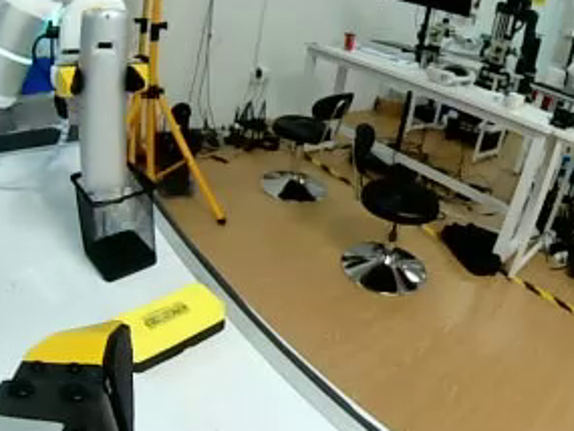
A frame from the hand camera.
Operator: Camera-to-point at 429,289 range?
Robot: 1.72 m
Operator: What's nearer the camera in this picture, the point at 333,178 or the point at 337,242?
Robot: The point at 337,242
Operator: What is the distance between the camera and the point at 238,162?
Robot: 2.63 m
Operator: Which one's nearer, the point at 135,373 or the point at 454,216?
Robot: The point at 135,373
